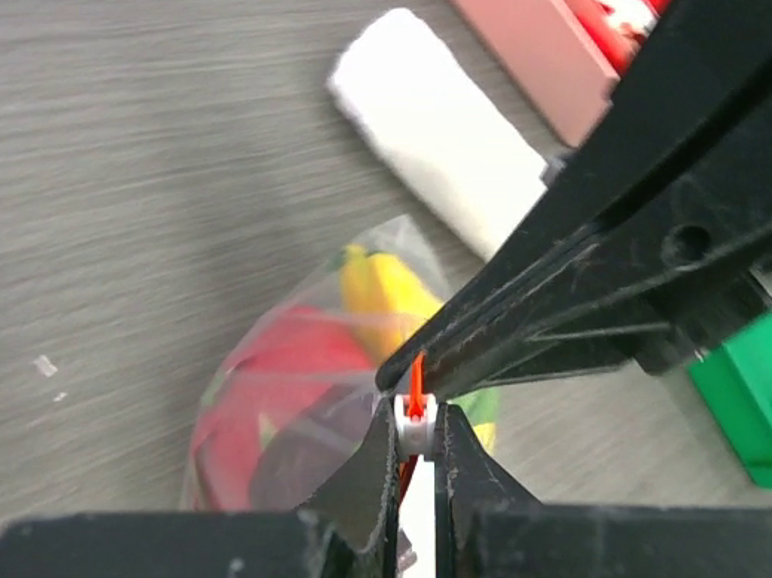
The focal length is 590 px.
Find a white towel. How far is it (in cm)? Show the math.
Pixel: (397, 80)
Opposite edges: (396, 172), (482, 92)
Size in the image = √((482 - 396)² + (172 - 92)²) = 117 px
Actual size ≈ 8.1 cm
Depth = focal length × actual size / size in the image = 590 × 8.1 / 117 = 40.8 cm
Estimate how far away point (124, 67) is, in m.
0.350
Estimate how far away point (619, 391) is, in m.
0.489
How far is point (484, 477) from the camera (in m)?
0.095
